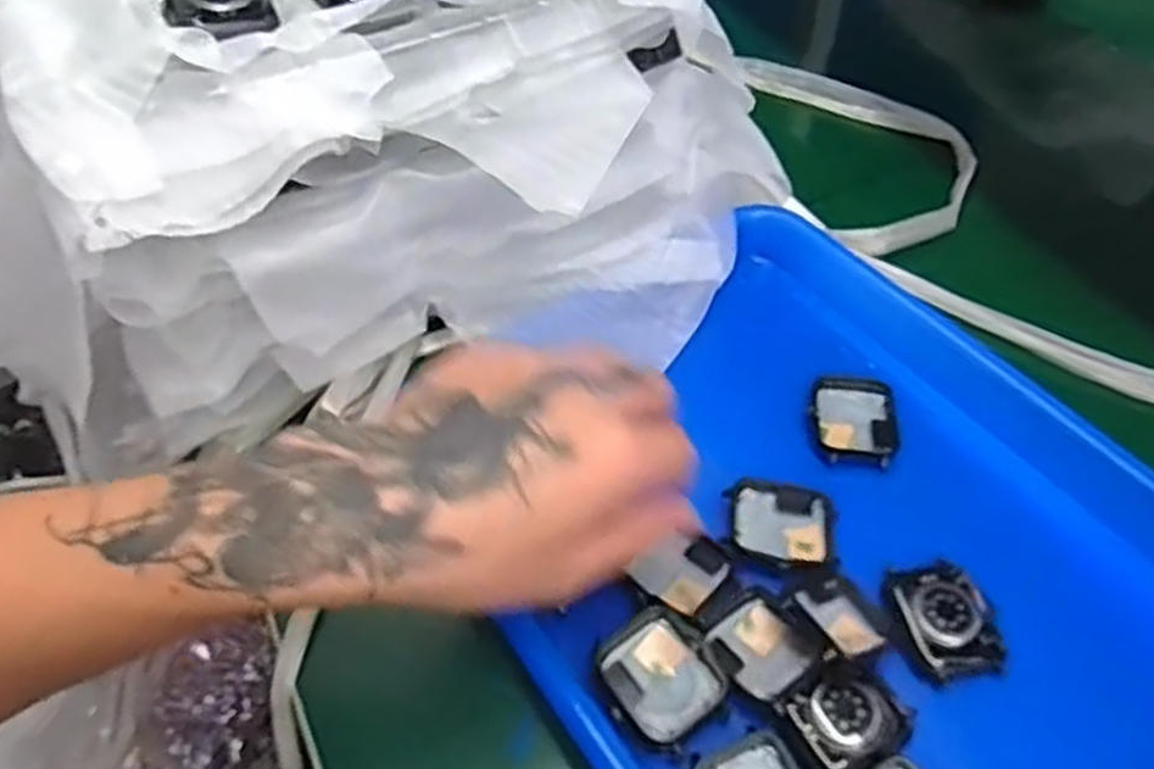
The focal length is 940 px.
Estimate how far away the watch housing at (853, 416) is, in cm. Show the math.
Opposite edges: (809, 421), (897, 422)
True span ≈ 4.1 cm
Span in the image = √((897 − 809)² + (422 − 421)²) = 88 px
Distance from the camera = focal length × true span ÷ span in the image = 940 × 4.1 ÷ 88 = 43.8 cm
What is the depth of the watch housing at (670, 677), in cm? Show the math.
Opposite edges: (623, 629), (701, 722)
True span ≈ 4.5 cm
Span in the image = √((701 − 623)² + (722 − 629)²) = 121 px
Distance from the camera = focal length × true span ÷ span in the image = 940 × 4.5 ÷ 121 = 35.0 cm
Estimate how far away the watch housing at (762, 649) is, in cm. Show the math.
Opposite edges: (727, 613), (795, 685)
True span ≈ 3.8 cm
Span in the image = √((795 − 727)² + (685 − 613)²) = 99 px
Distance from the camera = focal length × true span ÷ span in the image = 940 × 3.8 ÷ 99 = 36.1 cm
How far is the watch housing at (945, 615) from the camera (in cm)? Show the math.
Opposite edges: (930, 564), (965, 678)
True span ≈ 4.7 cm
Span in the image = √((965 − 930)² + (678 − 564)²) = 119 px
Distance from the camera = focal length × true span ÷ span in the image = 940 × 4.7 ÷ 119 = 37.1 cm
